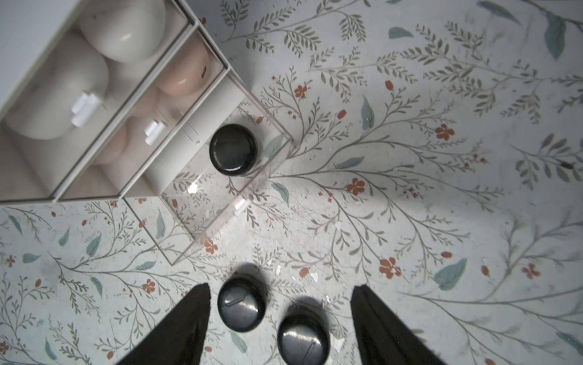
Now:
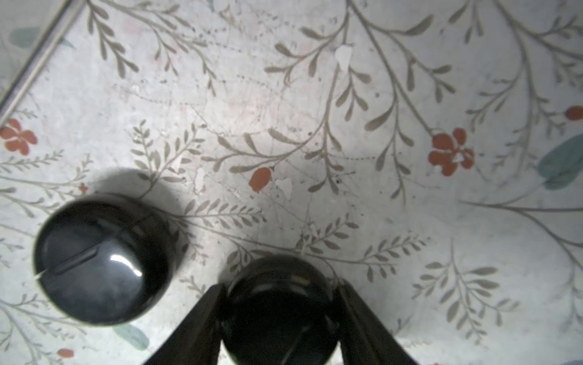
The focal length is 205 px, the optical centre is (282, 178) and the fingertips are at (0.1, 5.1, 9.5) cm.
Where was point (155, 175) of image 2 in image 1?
[260, 266]
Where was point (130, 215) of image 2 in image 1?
[254, 284]
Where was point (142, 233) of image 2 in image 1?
[258, 292]
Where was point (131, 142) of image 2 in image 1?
[253, 252]
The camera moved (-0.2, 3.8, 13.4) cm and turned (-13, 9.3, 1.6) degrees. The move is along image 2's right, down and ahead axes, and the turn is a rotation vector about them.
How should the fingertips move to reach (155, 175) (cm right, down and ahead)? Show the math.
Match in image 1: (260, 266)
Lens distortion: small
Corrected for the turn = (260, 266) rotated by (13, -9.3, -1.6) degrees = (230, 218)
Disparity in x = 230 - 155 = 75 px
Pixels from centre = 230 - 282 = -52 px
Depth = (focal length × move right - pixels from centre × move ahead) / disparity = (205 × (-0.2) - (-52) × 13.4) / 75 = (-41 - (-696.8)) / 75 = 655.8 / 75 = 8.7 cm
Right of the camera = (x - centre x) × depth / focal length = (155 - 282) × 8.7 / 205 = -5.4 cm
Down from the camera = (y - centre y) × depth / focal length = (175 - 178) × 8.7 / 205 = -0.1 cm
Offset = (right, down, depth) - fingertips = (-5.4, -0.1, 8.7) - (0.1, 5.1, 9.5) = (-5.5, -5.2, -0.8) cm
Between the fingers? no
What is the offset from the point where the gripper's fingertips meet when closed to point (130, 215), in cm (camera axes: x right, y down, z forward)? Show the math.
Match in image 1: (254, 284)
Lens distortion: small
Corrected for the turn = (254, 284) rotated by (13, -9.3, -1.6) degrees = (225, 234)
Disparity in x = 225 - 130 = 95 px
Pixels from centre = 225 - 282 = -57 px
Depth = (focal length × move right - pixels from centre × move ahead) / disparity = (205 × (-0.2) - (-57) × 13.4) / 95 = (-41 - (-763.8)) / 95 = 722.8 / 95 = 7.6 cm
Right of the camera = (x - centre x) × depth / focal length = (130 - 282) × 7.6 / 205 = -5.6 cm
Down from the camera = (y - centre y) × depth / focal length = (215 - 178) × 7.6 / 205 = 1.4 cm
Offset = (right, down, depth) - fingertips = (-5.6, 1.4, 7.6) - (0.1, 5.1, 9.5) = (-5.7, -3.7, -1.9) cm
Between the fingers? no
